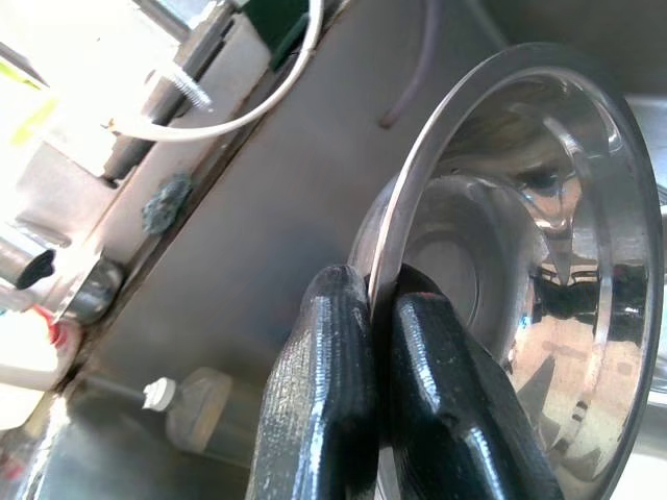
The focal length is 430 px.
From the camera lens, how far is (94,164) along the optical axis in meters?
0.377

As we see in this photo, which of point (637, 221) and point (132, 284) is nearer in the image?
point (637, 221)

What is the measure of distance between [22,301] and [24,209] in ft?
0.300

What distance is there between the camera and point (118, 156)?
358mm

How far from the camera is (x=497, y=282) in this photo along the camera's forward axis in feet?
0.555

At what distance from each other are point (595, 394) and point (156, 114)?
1.188 feet

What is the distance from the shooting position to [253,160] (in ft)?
1.294

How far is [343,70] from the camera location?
1.269 feet

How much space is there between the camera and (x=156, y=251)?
38.7 cm

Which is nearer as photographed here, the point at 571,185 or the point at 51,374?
the point at 571,185

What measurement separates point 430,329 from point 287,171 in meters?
0.357

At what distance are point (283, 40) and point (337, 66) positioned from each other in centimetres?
5.5

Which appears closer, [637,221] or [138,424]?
[637,221]

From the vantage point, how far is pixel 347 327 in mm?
67

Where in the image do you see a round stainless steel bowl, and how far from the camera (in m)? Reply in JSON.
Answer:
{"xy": [542, 260], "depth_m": 0.173}

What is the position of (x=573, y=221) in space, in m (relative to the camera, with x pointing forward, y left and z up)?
(0.170, -0.098, 0.011)

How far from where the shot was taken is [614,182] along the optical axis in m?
0.160

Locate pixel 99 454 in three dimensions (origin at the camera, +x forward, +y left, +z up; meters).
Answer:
(0.352, 0.202, -0.177)
